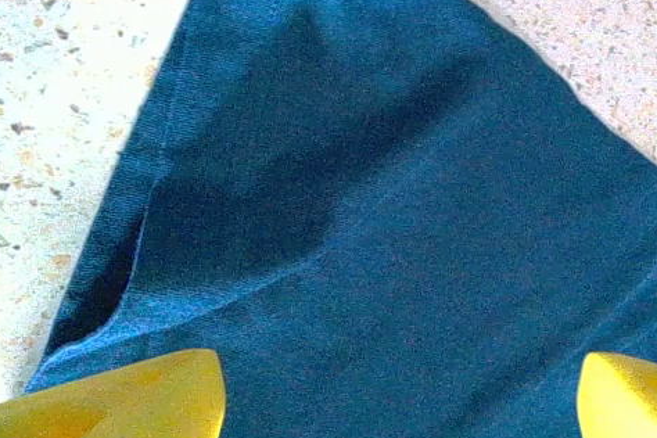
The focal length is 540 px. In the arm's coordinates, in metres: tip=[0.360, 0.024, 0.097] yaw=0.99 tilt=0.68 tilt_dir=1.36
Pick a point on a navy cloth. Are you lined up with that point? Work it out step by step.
Navy cloth: pixel (366, 203)
Where the gripper would land, going straight down: (257, 263)
Offset right in the image: about 0.035 m
Offset up in the image: about 0.010 m
Image right, in the arm's axes = (cos(yaw), sin(yaw)) = (cos(0.99), sin(0.99)) = (0.549, 0.836)
Image up, in the arm's axes = (-sin(yaw), cos(yaw)) = (-0.836, 0.549)
Move = offset right * image right + offset up * image up = 0.035 * (0.549, 0.836) + 0.010 * (-0.836, 0.549) = (0.011, 0.035) m
New position = tip + move = (0.360, 0.024) + (0.011, 0.035) = (0.371, 0.059) m
Distance to move = sqrt(0.011^2 + 0.035^2) = 0.037 m
Lined up (within 0.02 m)? 0.037 >= 0.02, so no
